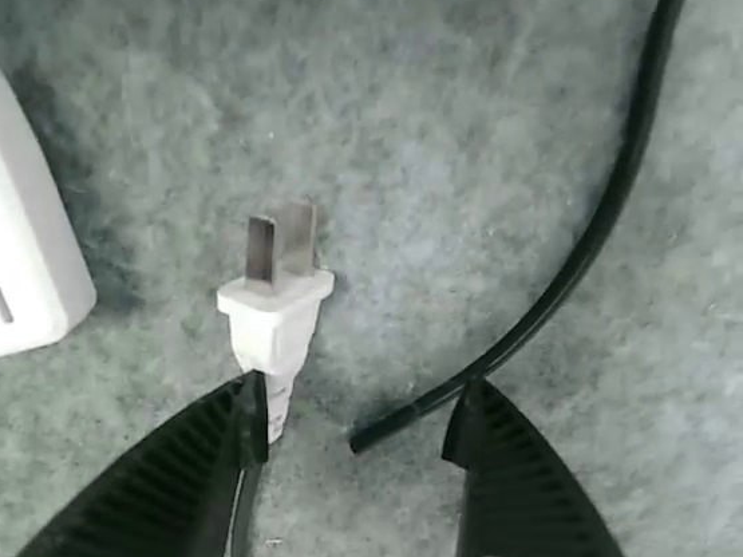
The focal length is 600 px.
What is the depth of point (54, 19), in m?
0.11
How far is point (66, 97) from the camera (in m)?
0.11
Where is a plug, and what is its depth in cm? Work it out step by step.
Location: (271, 304)
Opposite edges: (217, 298), (313, 331)
Size in pixels = √((313 - 217)² + (331 - 298)²) = 102 px
Actual size ≈ 2.2 cm
Distance from the camera = focal length × actual size / size in pixels = 600 × 2.2 / 102 = 12.9 cm
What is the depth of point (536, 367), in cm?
14.2
